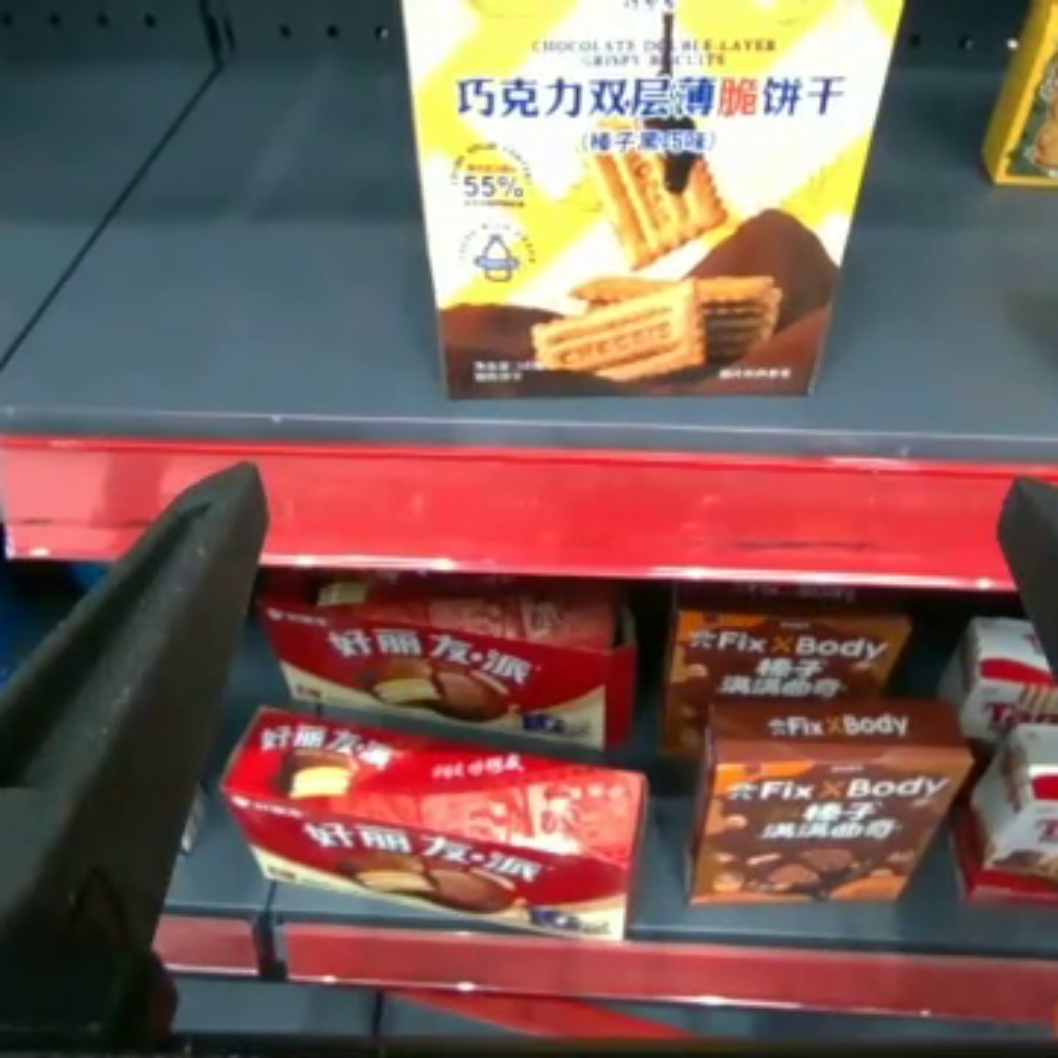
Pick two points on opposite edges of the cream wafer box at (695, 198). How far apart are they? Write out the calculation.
Actual span ≈ 11.6 cm
Edges: (424, 198), (856, 198)
Span in the image = 856 - 424 = 432 px
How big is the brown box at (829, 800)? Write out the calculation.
Actual span ≈ 13.8 cm
Edges: (700, 800), (950, 800)
Span in the image = 950 - 700 = 250 px
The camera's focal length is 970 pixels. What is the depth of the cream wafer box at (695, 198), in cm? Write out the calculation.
Distance = focal length × actual span / span in the image = 970 × 11.6 / 432 = 26.0 cm
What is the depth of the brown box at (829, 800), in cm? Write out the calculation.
Distance = focal length × actual span / span in the image = 970 × 13.8 / 250 = 53.5 cm
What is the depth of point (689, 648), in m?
0.590
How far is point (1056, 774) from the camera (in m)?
0.532
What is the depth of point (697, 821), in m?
0.561
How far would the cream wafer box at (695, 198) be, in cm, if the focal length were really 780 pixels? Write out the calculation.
Distance = focal length × actual span / span in the image = 780 × 11.6 / 432 = 20.9 cm
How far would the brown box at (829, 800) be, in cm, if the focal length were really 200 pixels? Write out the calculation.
Distance = focal length × actual span / span in the image = 200 × 13.8 / 250 = 11.0 cm
